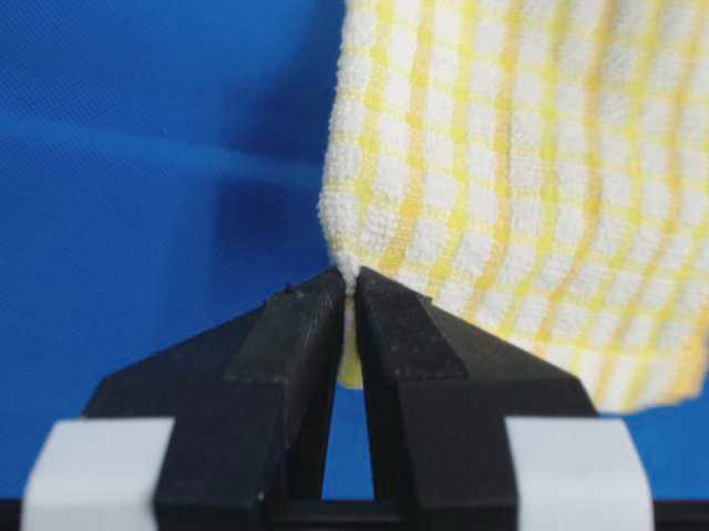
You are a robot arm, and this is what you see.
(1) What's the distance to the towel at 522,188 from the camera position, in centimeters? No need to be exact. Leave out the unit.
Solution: 19
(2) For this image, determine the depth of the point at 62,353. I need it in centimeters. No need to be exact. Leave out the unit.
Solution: 21
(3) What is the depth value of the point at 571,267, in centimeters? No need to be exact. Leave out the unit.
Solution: 19
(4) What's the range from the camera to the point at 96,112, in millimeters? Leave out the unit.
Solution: 197
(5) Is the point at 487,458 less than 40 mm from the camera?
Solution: No
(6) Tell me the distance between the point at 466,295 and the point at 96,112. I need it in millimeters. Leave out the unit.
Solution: 114
